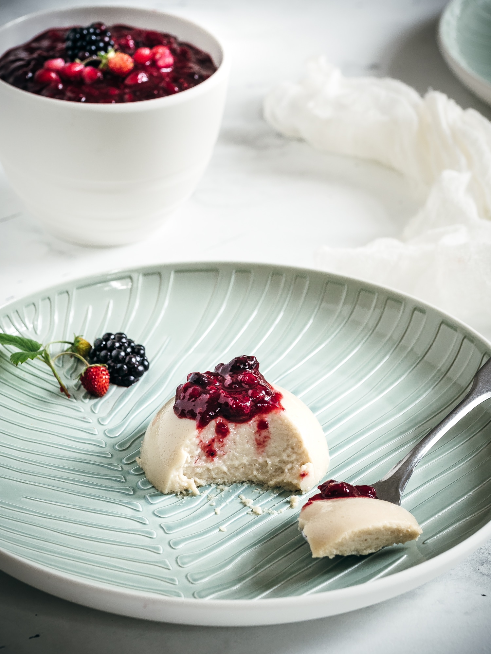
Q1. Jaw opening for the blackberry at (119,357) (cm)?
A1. 2.0 cm.

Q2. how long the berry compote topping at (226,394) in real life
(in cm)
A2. 4.4 cm.

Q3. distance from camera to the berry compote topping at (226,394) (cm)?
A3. 42.6 cm.

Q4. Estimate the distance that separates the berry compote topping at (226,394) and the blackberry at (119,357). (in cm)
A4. 5.9 cm.

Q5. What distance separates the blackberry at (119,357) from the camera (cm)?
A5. 45.7 cm.

